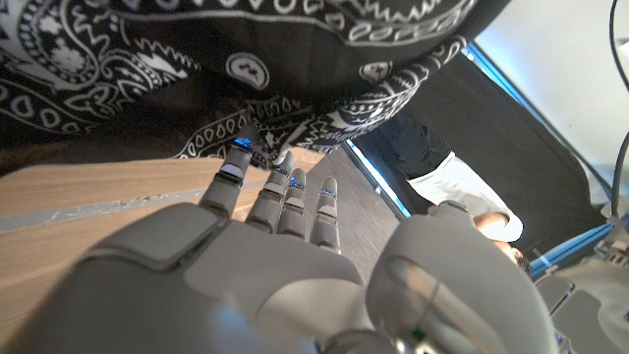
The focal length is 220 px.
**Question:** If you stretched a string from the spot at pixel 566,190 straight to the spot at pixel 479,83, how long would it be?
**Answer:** Roughly 3.2 feet.

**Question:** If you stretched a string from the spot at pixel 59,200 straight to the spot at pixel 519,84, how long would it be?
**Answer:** Roughly 7.8 feet.

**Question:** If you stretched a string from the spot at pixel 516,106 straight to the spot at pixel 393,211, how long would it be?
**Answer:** Roughly 3.8 feet.

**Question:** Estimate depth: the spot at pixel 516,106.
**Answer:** Roughly 5.4 feet.

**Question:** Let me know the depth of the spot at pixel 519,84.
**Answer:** Roughly 5.4 feet.

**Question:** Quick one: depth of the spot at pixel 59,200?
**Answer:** Roughly 0.6 feet.

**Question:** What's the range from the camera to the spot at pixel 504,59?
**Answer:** Roughly 5.3 feet.

